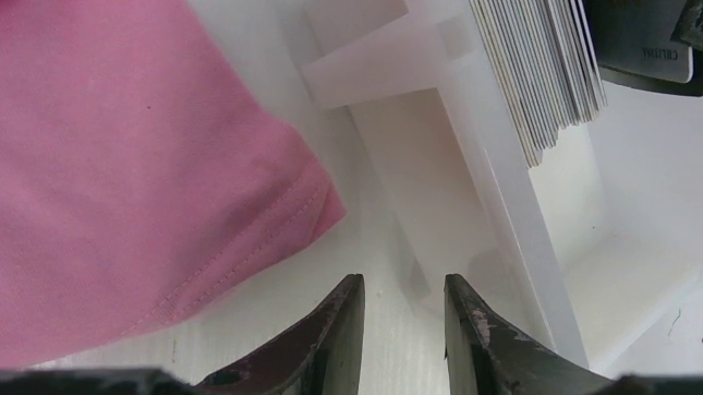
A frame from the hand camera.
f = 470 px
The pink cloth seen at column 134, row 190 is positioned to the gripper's left.
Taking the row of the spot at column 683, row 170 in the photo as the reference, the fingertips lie below it.
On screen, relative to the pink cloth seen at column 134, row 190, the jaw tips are lower.
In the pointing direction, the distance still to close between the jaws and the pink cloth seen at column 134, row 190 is 0.8cm.
